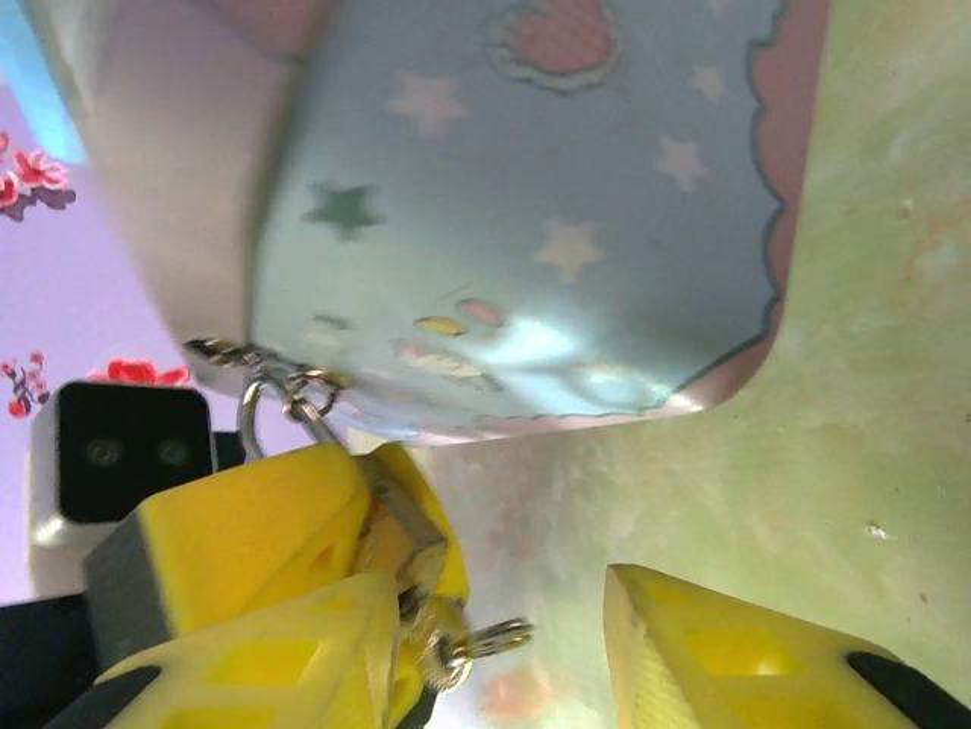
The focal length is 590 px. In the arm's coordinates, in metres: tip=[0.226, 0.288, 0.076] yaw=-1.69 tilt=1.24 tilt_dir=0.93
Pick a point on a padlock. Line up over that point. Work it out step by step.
Padlock: pixel (398, 520)
Where the gripper would land: (810, 548)
Offset right in the picture ≈ -0.013 m
Offset up in the picture ≈ 0.010 m
Picture right, in the arm's axes = (cos(yaw), sin(yaw)) = (cos(-1.69), sin(-1.69)) = (-0.119, -0.993)
Picture up, in the arm's axes = (-sin(yaw), cos(yaw)) = (0.993, -0.119)
Move = offset right · picture right + offset up · picture up = -0.013 · (-0.119, -0.993) + 0.010 · (0.993, -0.119) = (0.011, 0.012) m
Target = tip + move = (0.226, 0.288) + (0.011, 0.012) = (0.237, 0.300) m
Distance to move = √(0.011² + 0.012²) = 0.016 m
Lined up already (within 0.02 m)? 0.016 < 0.02, so yes
